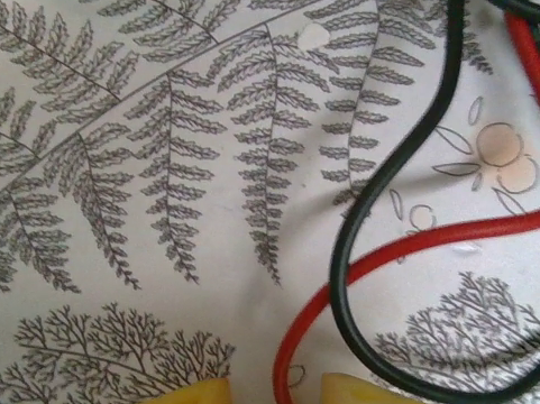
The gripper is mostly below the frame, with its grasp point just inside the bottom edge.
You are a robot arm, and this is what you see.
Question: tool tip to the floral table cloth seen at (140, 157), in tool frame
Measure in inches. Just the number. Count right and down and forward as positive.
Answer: (-1.2, -1.8, 0.9)

